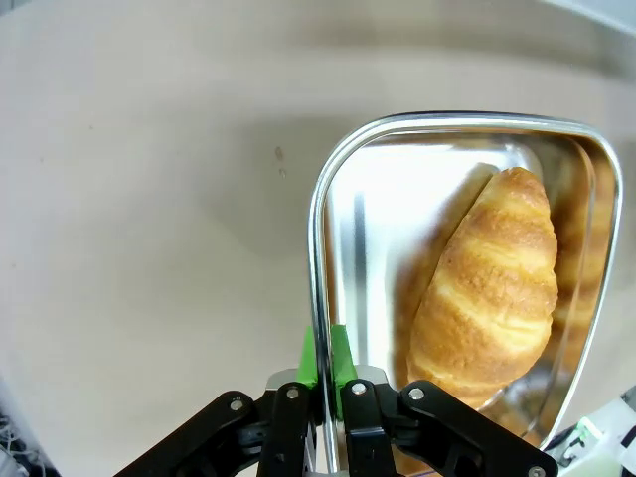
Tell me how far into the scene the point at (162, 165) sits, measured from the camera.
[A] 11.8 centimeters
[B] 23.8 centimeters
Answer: B
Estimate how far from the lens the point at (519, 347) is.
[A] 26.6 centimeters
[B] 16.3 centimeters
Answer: B
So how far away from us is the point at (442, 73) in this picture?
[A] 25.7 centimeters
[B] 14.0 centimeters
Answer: A
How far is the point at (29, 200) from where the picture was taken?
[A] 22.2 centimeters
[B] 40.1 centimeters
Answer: A
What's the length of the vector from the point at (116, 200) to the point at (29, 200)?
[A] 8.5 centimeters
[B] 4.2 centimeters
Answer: A
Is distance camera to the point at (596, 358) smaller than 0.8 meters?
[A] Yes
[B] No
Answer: A
